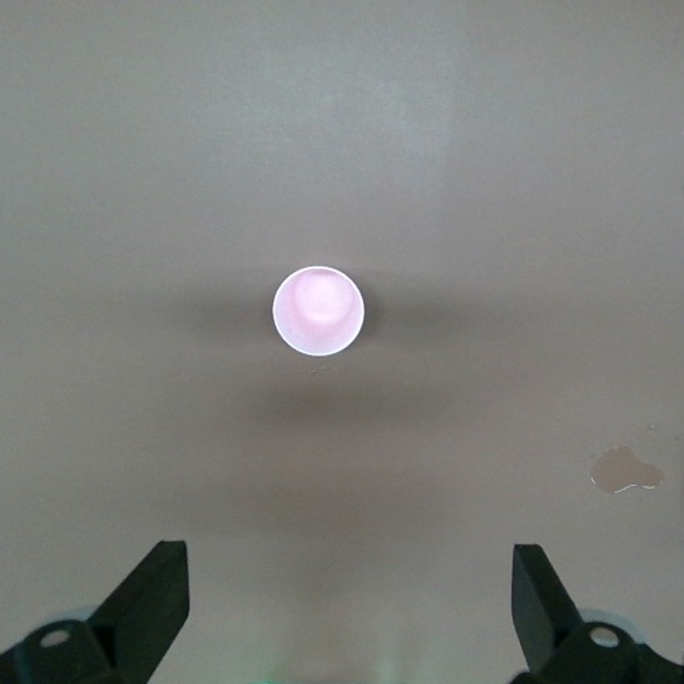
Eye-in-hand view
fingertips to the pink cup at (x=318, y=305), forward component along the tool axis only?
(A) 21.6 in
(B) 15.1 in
B
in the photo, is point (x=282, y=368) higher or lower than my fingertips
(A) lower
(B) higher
B
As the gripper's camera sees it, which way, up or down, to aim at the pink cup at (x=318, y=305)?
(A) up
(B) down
A
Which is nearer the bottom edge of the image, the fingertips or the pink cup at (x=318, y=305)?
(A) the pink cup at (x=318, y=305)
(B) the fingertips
B
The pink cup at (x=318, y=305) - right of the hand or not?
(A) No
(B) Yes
A
